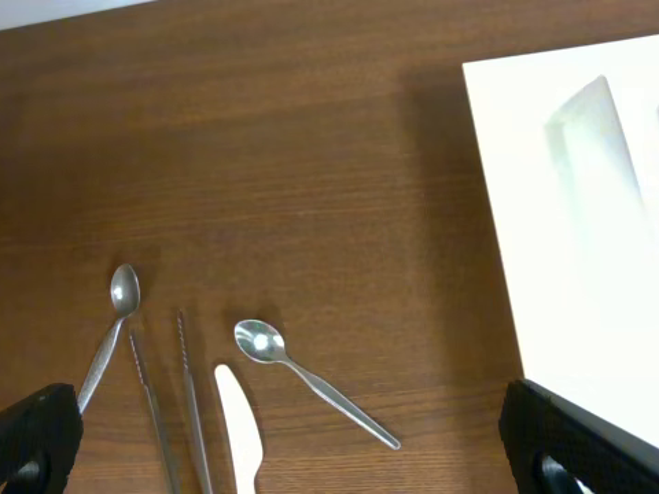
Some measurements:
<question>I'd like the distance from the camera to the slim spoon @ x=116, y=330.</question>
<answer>346 millimeters.</answer>
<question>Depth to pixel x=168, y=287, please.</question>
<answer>353 millimeters.</answer>
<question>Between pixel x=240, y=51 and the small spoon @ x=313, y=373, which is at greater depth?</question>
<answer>Pixel x=240, y=51.</answer>
